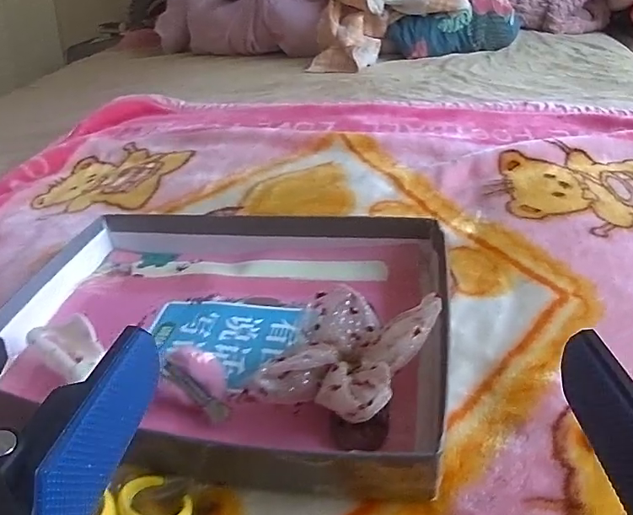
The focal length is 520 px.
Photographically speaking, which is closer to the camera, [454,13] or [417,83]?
[417,83]

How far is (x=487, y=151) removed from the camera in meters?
0.574

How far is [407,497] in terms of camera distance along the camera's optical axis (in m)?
0.227

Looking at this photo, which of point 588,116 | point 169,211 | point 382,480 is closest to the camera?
point 382,480

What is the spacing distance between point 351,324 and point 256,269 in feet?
0.475

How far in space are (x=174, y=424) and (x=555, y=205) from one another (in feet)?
1.257

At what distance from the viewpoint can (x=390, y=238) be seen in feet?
1.333

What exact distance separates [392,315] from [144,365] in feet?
0.850

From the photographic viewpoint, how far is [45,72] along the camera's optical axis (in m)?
2.613

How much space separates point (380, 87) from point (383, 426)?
0.796 meters

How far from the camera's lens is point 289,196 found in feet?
1.755

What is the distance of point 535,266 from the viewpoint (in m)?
0.378

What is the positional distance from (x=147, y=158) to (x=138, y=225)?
0.839 ft

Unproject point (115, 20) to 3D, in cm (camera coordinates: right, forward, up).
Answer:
(-113.6, 247.6, 125.7)

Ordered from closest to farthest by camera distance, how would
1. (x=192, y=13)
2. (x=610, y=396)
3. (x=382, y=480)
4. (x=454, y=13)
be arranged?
(x=610, y=396) < (x=382, y=480) < (x=454, y=13) < (x=192, y=13)

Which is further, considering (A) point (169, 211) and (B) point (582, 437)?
(A) point (169, 211)

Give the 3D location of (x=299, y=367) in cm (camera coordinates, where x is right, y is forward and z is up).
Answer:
(-0.9, 26.3, -5.7)

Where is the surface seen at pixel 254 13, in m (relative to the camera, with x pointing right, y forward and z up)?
(-0.176, 1.278, 0.651)

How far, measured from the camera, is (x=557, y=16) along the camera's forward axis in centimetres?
132.9

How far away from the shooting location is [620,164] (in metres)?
0.522

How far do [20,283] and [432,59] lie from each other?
3.344 feet

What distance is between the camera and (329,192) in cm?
53.4

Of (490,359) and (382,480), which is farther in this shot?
(490,359)
